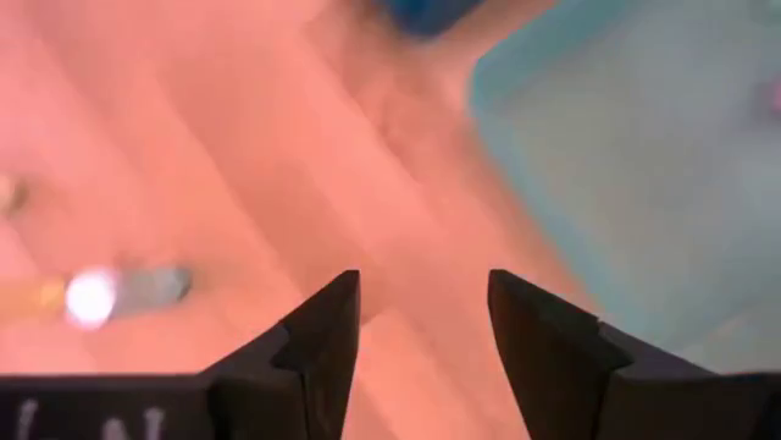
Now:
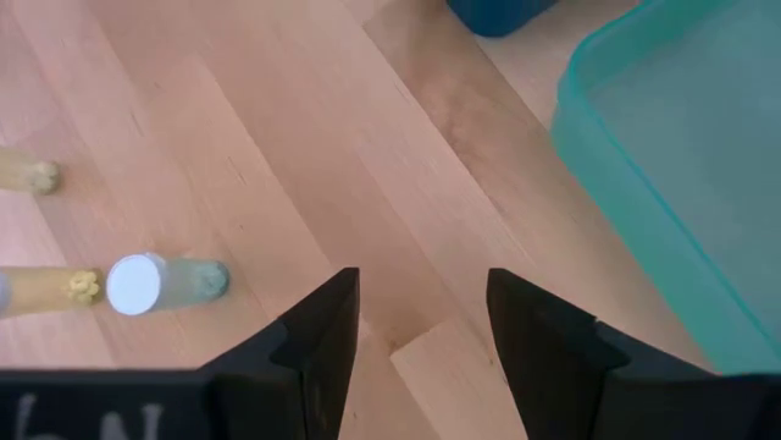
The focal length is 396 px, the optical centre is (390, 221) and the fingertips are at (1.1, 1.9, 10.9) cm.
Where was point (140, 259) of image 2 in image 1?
[106, 266]
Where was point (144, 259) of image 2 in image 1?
[109, 266]
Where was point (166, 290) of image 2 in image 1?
[132, 295]
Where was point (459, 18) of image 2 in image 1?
[392, 19]
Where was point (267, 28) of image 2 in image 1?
[212, 35]
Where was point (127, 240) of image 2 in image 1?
[93, 248]
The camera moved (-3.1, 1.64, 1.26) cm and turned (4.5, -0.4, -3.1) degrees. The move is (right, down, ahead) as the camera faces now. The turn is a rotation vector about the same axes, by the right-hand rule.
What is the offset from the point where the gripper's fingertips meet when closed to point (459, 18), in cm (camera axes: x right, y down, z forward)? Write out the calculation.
Same point in image 1: (392, 19)
Lens distortion: small
Corrected for the turn = (392, 19) rotated by (-4.5, 0.4, 3.1) degrees = (404, 57)
Disparity in x = 404 - 459 = -55 px
Pixels from centre = 404 - 390 = 14 px
Depth = (focal length * move right - pixels from centre * move ahead) / disparity = (396 * (-3.1) - 14 * 1.26) / (-55) = (-1227.6 - 17.64) / (-55) = -1245.24 / (-55) = 22.6 cm
Right of the camera = (x - centre x) * depth / focal length = (459 - 390) * 22.6 / 396 = 3.9 cm
Down from the camera = (y - centre y) * depth / focal length = (18 - 221) * 22.6 / 396 = -11.6 cm
Offset = (right, down, depth) - fingertips = (3.9, -11.6, 22.6) - (1.1, 1.9, 10.9) = (2.8, -13.5, 11.7) cm
If I closed now, would that point be between the fingertips? no
